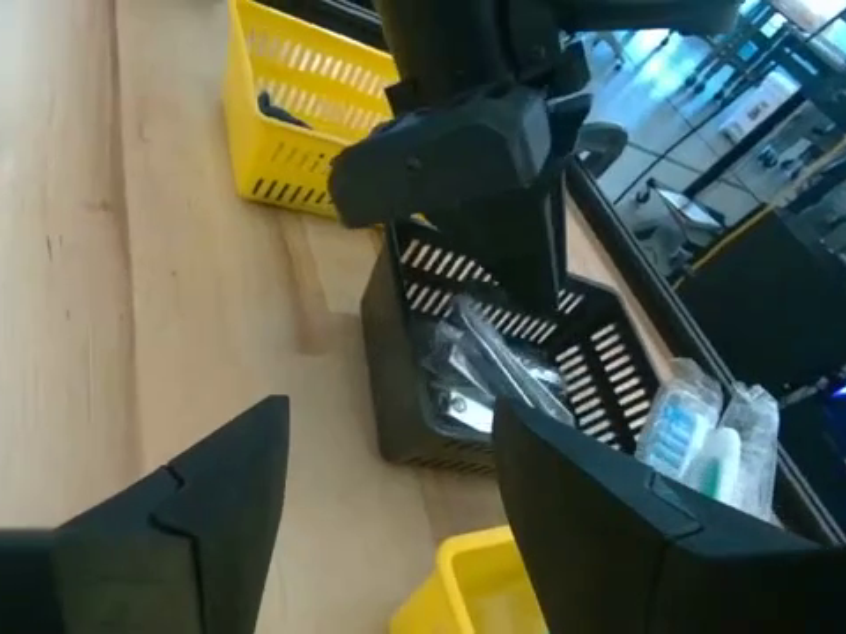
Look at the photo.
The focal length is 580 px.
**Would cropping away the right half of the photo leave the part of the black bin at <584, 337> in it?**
no

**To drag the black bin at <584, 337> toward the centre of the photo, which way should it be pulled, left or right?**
left

